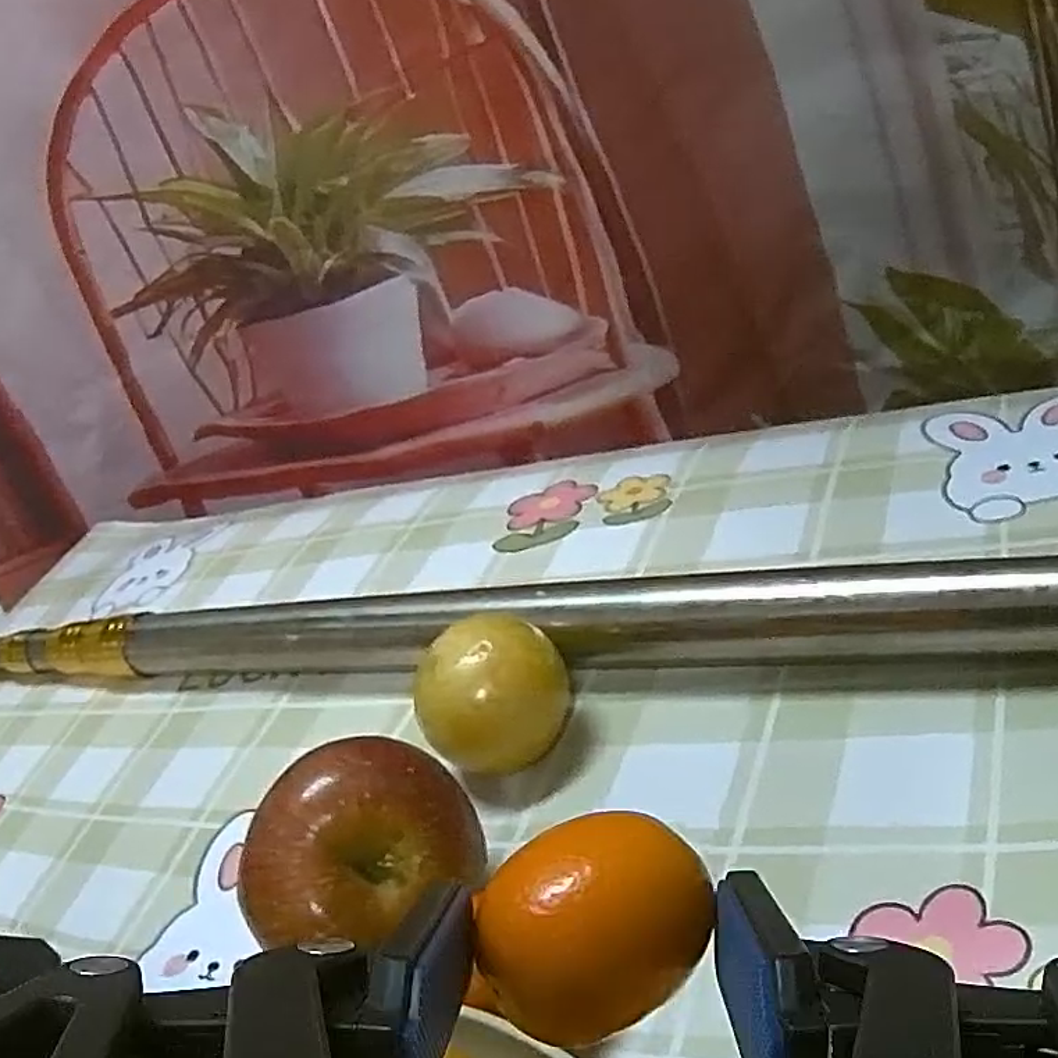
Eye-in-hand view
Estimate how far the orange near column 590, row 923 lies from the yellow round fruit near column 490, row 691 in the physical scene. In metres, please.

0.173 metres.

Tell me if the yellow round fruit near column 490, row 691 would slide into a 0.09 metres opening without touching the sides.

Yes.

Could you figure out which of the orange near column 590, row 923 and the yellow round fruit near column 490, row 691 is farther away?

The yellow round fruit.

